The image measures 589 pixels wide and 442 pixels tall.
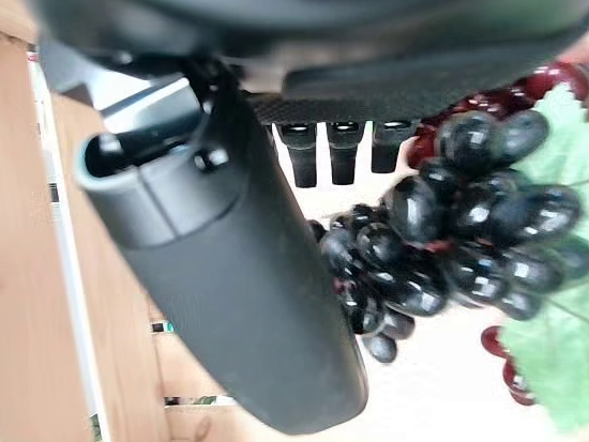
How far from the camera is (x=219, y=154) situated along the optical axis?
0.054m

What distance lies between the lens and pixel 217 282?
6.3 centimetres

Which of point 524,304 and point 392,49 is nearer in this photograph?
point 392,49

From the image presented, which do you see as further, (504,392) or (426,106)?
(504,392)

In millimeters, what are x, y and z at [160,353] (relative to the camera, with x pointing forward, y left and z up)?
(264, 108, -107)

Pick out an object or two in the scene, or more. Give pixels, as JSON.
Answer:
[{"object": "grapes", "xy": [466, 234]}]

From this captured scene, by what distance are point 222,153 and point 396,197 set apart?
2.87 inches

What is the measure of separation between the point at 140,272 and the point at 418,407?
21.9 centimetres

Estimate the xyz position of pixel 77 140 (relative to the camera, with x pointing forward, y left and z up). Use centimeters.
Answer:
(23.1, 15.3, 5.7)

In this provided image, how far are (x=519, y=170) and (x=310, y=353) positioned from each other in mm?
94

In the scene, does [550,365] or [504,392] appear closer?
[550,365]

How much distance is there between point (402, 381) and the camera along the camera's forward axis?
0.711 ft

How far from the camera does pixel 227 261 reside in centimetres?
6.1

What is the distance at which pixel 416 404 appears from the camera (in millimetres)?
213

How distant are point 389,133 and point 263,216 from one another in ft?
0.238

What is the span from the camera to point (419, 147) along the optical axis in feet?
0.516

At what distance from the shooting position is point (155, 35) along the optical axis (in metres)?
0.045

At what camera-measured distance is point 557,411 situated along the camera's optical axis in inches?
4.49
